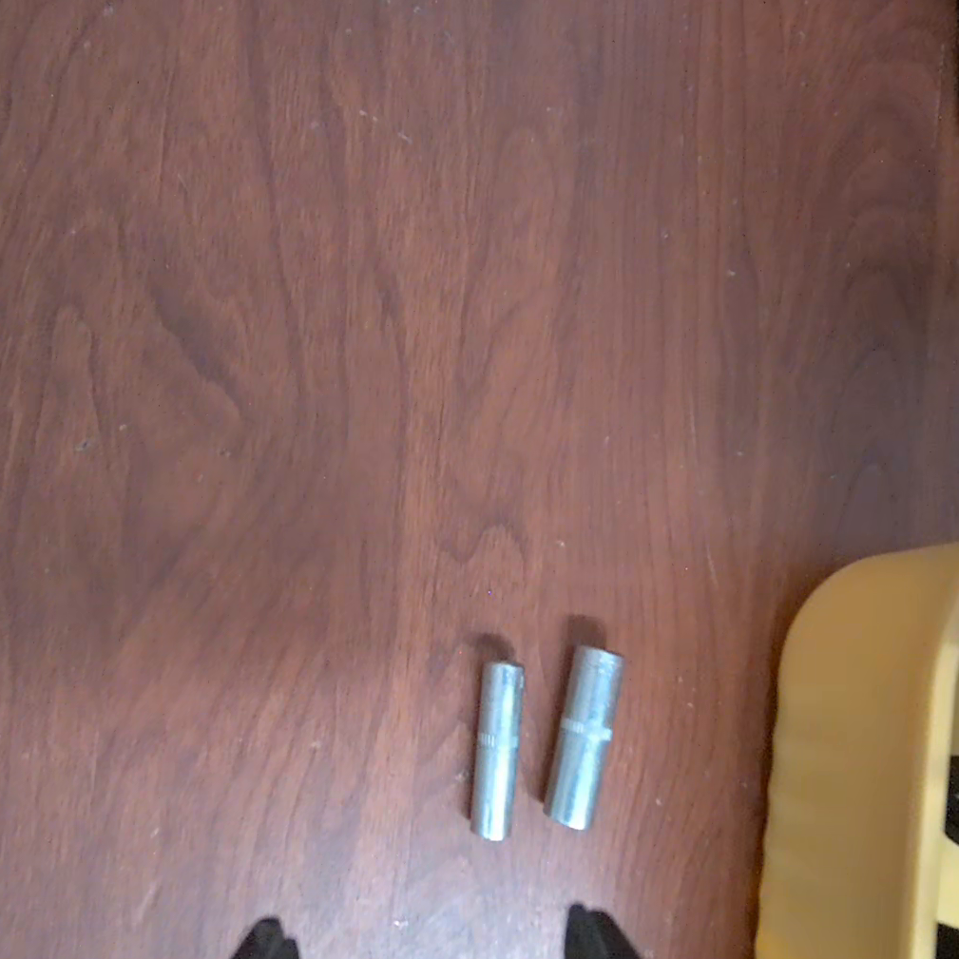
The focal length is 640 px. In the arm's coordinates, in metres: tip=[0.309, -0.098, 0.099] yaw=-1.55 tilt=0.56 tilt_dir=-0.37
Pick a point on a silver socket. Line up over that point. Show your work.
Silver socket: at (587, 723)
Going straight down, the gripper lands at: (370, 766)
Offset right in the picture ≈ 0.061 m
Offset up in the picture ≈ 0.010 m
Picture right, in the arm's axes = (cos(yaw), sin(yaw)) = (cos(-1.55), sin(-1.55)) = (0.021, -1.000)
Picture up, in the arm's axes = (-sin(yaw), cos(yaw)) = (1.000, 0.021)
Move = offset right * picture right + offset up * picture up = 0.061 * (0.021, -1.000) + 0.010 * (1.000, 0.021) = (0.011, -0.061) m
Target = tip + move = (0.309, -0.098) + (0.011, -0.061) = (0.320, -0.159) m
Length of the move = sqrt(0.011^2 + (-0.061)^2) = 0.062 m
Lined up before moving (within 0.02 m)? 0.062 >= 0.02, so no
